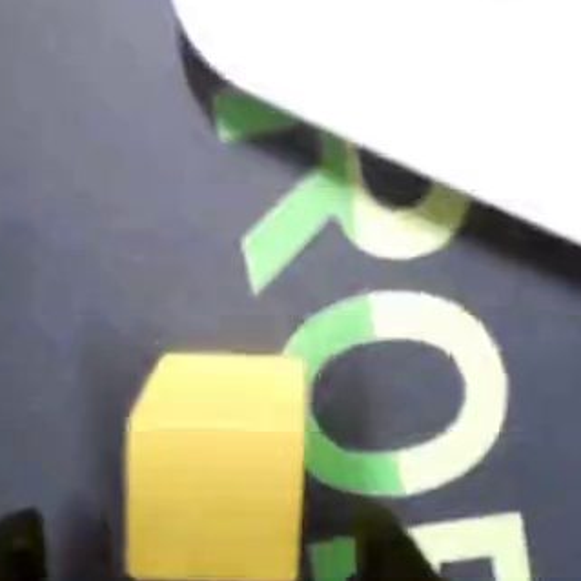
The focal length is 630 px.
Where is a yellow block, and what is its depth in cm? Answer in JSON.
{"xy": [188, 516], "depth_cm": 9.9}
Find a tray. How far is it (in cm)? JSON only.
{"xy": [523, 30], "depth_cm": 11.6}
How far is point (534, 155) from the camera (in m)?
0.120
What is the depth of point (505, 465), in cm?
13.2
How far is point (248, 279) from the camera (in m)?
0.126
